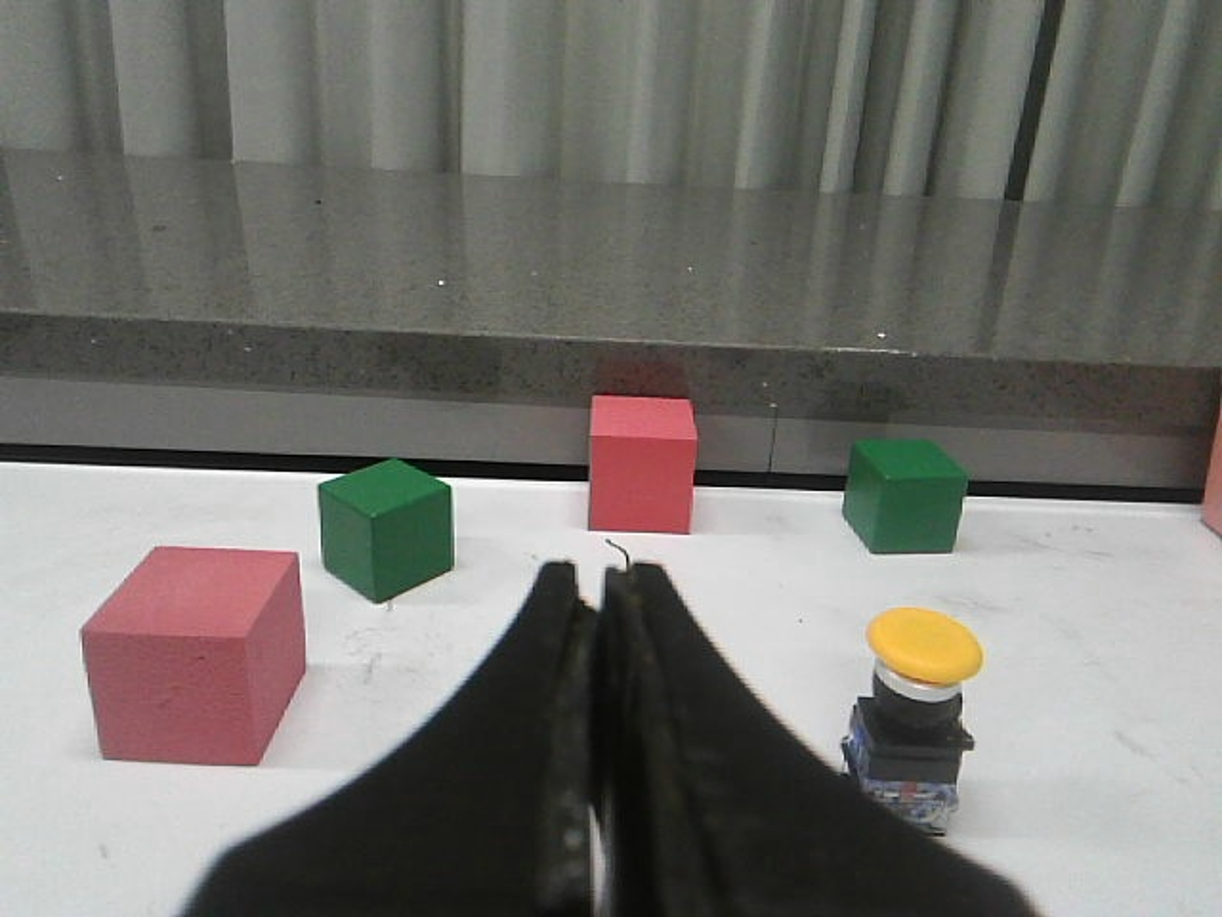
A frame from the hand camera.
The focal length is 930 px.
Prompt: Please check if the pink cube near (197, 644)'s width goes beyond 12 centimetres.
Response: Nope

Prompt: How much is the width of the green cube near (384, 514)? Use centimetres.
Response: That'd be about 6.4 centimetres.

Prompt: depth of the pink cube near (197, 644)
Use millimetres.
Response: Looks like 335 millimetres.

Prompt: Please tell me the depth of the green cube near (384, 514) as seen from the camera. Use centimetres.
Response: Somewhere near 44.6 centimetres.

